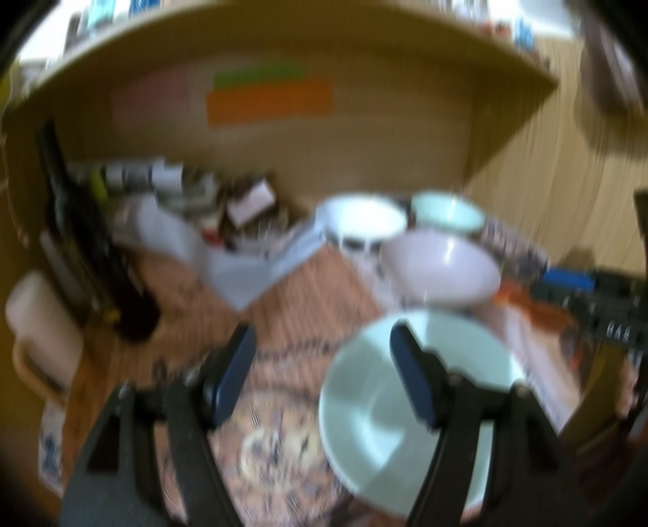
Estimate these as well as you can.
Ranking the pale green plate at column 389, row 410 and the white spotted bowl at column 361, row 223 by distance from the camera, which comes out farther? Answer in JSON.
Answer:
{"result": "white spotted bowl"}
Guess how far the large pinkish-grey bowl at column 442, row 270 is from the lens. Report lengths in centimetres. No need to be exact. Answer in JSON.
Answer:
{"result_cm": 33}
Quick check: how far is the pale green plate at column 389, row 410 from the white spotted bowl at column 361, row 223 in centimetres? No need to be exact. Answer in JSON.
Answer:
{"result_cm": 32}
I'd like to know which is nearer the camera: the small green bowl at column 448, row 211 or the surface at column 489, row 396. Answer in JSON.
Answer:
{"result": "surface at column 489, row 396"}
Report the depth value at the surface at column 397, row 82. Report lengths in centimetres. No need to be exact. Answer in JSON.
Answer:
{"result_cm": 35}
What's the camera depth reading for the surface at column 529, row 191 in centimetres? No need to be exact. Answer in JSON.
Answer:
{"result_cm": 32}
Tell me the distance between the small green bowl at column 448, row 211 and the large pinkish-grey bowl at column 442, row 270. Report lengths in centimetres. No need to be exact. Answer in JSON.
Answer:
{"result_cm": 19}
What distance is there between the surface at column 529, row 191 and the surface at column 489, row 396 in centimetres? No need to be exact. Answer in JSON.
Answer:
{"result_cm": 45}
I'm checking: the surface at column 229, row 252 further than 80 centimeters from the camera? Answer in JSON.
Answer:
{"result": false}
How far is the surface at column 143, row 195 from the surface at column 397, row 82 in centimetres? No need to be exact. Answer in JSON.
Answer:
{"result_cm": 44}
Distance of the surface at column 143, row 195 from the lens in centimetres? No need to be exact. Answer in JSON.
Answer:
{"result_cm": 24}
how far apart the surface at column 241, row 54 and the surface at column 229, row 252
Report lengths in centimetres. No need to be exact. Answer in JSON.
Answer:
{"result_cm": 31}
